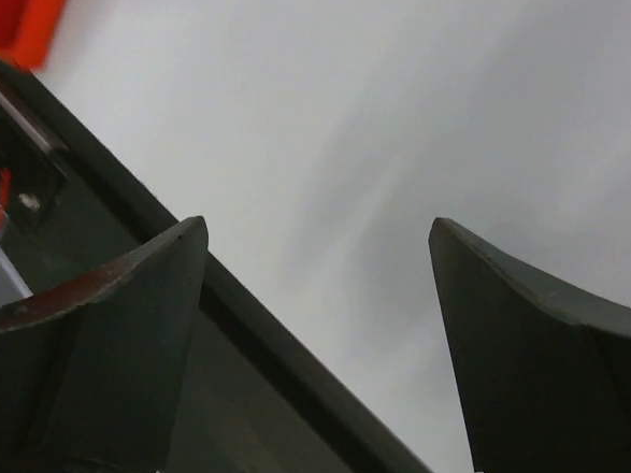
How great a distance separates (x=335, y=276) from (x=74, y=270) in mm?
250

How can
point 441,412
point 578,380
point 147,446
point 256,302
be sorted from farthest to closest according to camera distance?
1. point 256,302
2. point 441,412
3. point 147,446
4. point 578,380

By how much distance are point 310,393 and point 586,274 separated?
0.549 ft

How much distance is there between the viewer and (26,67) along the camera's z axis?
0.415 m

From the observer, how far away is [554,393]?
0.227ft

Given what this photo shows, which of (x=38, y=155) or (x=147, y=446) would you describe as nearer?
(x=147, y=446)

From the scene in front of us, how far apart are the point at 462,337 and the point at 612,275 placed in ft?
0.456

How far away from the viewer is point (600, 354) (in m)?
0.059

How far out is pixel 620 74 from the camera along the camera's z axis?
0.219 metres

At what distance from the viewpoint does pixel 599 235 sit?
209 millimetres

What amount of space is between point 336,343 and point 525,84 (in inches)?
7.33

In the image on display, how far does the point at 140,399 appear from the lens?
0.094 metres

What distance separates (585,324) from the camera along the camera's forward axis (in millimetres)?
65

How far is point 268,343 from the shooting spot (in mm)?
277

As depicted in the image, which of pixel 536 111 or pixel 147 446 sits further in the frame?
pixel 536 111

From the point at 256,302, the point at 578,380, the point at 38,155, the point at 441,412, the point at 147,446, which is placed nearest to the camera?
the point at 578,380

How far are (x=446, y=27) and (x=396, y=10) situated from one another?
4.0 cm

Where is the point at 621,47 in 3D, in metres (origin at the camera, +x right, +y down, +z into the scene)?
(0.163, -0.100, 0.221)

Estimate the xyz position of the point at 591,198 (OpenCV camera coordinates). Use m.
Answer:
(0.142, -0.020, 0.213)

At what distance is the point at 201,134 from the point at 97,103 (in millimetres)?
139

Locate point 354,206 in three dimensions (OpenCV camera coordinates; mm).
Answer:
(25, -19, 268)

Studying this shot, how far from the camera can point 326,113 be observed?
0.291m

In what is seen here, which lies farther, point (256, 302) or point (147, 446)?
point (256, 302)
